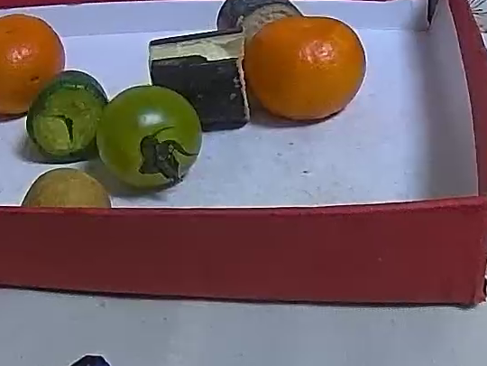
Along the camera's viewing axis, the orange near 304,66 is 235 millimeters out.
In camera coordinates, the cut green fruit near 63,116 has a depth of 224 millimeters.
The depth of the red-rimmed white tray near 263,229 is 158 millimeters.
Side to side, the width of the orange near 304,66 is about 44 millimeters.
